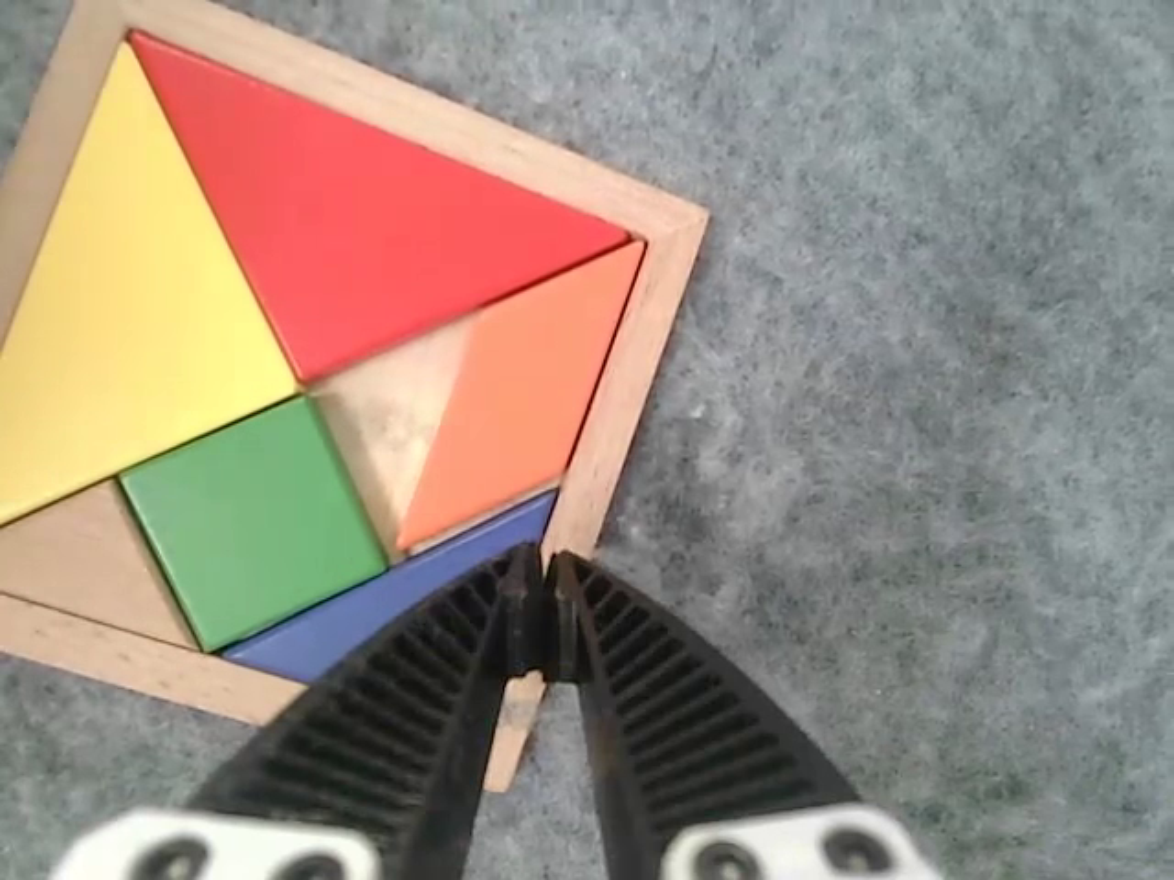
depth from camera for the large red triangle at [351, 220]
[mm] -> Approximately 153mm.
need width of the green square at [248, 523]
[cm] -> Approximately 3.5cm.
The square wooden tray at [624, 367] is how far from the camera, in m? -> Approximately 0.162m.
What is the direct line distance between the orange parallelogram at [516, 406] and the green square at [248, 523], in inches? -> Approximately 2.1in.
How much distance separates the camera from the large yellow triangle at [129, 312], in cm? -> Approximately 14.7cm.
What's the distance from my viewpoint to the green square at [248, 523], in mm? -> Approximately 150mm.
